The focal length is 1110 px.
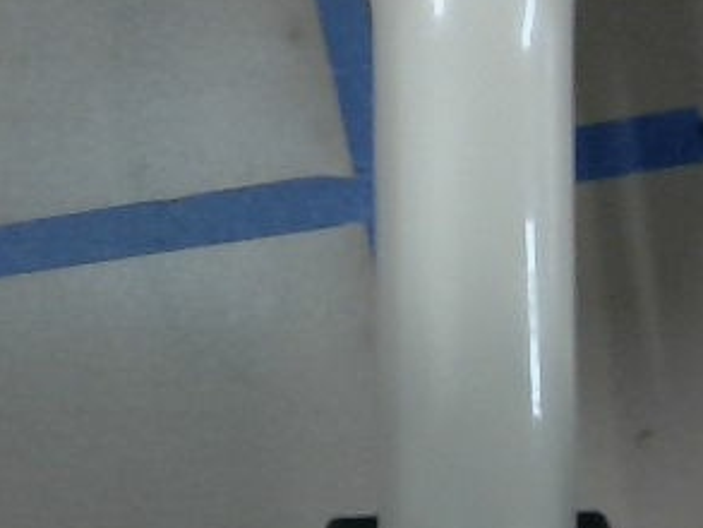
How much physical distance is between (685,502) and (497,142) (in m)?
0.111

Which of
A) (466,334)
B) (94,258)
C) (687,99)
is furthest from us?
(94,258)

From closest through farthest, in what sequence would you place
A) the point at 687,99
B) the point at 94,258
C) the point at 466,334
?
the point at 466,334 → the point at 687,99 → the point at 94,258

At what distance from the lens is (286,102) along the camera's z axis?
0.620 ft

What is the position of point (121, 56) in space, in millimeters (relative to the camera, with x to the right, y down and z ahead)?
(-39, -35, 189)

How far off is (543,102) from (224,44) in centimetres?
7.5

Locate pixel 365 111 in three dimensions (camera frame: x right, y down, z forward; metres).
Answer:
(0.002, -0.026, 0.188)

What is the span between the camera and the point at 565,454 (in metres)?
0.134

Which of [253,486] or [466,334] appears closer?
[466,334]

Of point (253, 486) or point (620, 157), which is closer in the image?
point (620, 157)

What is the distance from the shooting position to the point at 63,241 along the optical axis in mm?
204

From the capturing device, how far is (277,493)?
8.66 inches

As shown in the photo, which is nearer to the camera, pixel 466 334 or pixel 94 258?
pixel 466 334

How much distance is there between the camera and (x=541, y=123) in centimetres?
12.8

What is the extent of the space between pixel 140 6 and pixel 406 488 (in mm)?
96

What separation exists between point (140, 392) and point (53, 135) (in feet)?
0.170

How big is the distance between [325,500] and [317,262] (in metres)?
0.050

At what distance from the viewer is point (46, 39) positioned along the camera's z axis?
189mm

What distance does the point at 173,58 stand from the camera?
18.8cm

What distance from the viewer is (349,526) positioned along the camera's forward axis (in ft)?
0.516

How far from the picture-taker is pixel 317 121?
19.0 centimetres

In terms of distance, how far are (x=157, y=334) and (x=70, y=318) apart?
0.017 meters

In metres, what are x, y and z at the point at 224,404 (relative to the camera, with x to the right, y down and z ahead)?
(-0.024, 0.026, 0.214)
